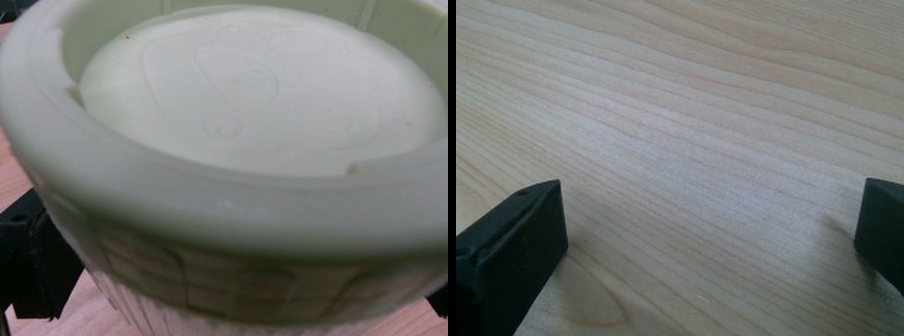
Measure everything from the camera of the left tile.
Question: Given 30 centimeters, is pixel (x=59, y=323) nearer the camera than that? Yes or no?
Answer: Yes

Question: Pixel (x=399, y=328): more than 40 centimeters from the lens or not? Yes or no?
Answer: No

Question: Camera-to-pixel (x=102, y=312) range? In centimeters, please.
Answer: Maybe 15.5 centimeters.

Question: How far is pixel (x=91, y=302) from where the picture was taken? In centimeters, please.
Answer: The depth is 15.8 centimeters.

